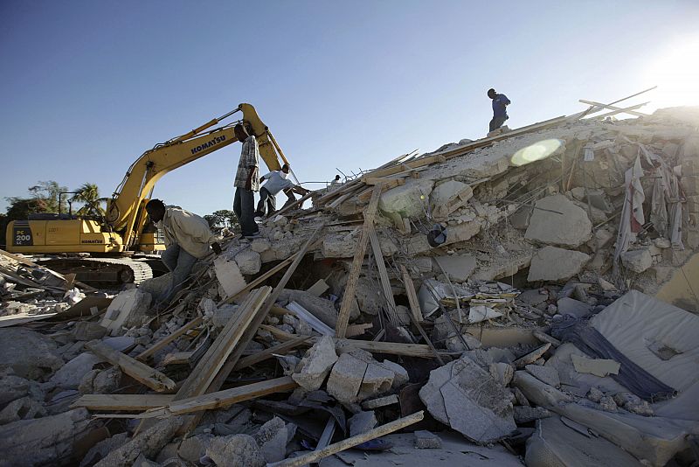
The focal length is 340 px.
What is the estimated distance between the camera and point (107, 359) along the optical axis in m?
3.71

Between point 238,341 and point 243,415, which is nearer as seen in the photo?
point 243,415

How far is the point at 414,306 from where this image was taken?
4484 millimetres

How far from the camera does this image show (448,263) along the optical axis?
5.01m

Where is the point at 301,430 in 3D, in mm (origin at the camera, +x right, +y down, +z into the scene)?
(-370, 1503, 2611)

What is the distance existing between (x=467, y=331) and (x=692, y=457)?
2.01 meters

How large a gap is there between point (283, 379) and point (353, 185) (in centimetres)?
362

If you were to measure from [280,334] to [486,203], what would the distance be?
148 inches

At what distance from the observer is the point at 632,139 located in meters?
5.71

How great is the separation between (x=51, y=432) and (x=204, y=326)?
1667 millimetres

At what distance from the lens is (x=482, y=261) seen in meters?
5.07

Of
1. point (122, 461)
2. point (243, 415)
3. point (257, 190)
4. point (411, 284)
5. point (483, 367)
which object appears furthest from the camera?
point (257, 190)

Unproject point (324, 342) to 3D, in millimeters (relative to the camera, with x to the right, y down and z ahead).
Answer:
(-236, 1030, 3242)

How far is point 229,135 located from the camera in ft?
30.0

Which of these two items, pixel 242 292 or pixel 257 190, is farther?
pixel 257 190

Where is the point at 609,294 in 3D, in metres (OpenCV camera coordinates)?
(3.46, 0.81, 4.56)

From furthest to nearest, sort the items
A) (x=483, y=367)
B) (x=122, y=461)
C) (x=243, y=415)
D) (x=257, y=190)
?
1. (x=257, y=190)
2. (x=483, y=367)
3. (x=243, y=415)
4. (x=122, y=461)

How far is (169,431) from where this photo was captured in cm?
256

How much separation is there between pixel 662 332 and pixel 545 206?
92.1 inches

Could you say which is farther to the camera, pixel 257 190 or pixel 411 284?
pixel 257 190

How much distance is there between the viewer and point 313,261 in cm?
584

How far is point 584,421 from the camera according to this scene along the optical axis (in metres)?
2.72

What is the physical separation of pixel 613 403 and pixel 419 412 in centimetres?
180
